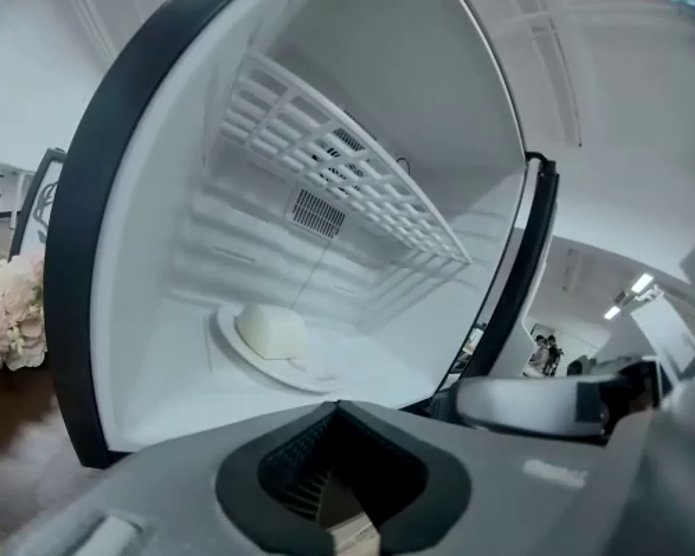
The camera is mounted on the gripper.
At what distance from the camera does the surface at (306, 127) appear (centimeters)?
~14.2 cm
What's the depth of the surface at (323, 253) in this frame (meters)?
~0.352 m
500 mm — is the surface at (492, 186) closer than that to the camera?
yes
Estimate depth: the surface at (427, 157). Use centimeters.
~38.1 cm
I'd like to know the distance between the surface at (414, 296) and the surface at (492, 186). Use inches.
~9.4 in
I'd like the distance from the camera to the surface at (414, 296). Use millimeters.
~368 mm
